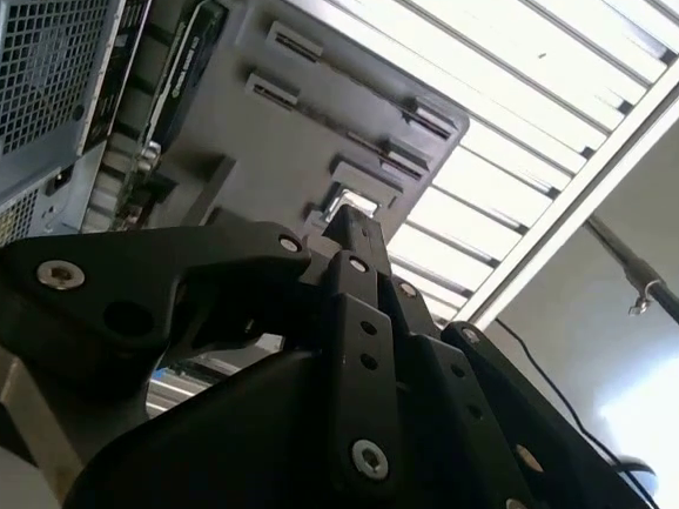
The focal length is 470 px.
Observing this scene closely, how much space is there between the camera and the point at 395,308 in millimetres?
114

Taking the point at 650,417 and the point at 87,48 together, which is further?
the point at 650,417

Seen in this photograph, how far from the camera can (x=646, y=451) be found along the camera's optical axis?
1.683 m

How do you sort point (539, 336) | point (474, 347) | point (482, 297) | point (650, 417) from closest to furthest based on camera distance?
point (474, 347) < point (482, 297) < point (539, 336) < point (650, 417)

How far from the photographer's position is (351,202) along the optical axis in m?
0.365

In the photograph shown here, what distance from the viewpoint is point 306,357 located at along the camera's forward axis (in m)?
0.088

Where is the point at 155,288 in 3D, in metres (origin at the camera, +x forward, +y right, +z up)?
(0.078, -0.031, -0.006)

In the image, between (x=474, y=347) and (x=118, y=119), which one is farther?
(x=118, y=119)

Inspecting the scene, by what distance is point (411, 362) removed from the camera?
0.320 feet

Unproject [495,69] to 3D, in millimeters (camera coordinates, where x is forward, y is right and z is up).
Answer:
(329, 112, 133)

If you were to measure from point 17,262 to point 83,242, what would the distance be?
1.2cm

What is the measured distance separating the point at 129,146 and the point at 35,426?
0.339 m

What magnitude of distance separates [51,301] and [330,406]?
0.043 meters

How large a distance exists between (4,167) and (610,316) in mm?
1490

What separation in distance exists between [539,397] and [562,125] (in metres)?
0.309

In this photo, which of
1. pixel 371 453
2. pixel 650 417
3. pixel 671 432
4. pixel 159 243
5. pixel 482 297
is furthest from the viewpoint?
pixel 671 432

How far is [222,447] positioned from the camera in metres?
0.063

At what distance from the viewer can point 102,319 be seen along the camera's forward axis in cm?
6.7

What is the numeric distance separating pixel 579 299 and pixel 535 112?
3.700ft

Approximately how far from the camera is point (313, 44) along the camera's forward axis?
11.95 inches

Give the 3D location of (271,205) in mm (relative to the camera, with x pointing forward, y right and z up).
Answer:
(380, -55, 40)

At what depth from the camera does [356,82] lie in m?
0.326

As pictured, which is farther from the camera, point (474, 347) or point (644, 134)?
point (644, 134)
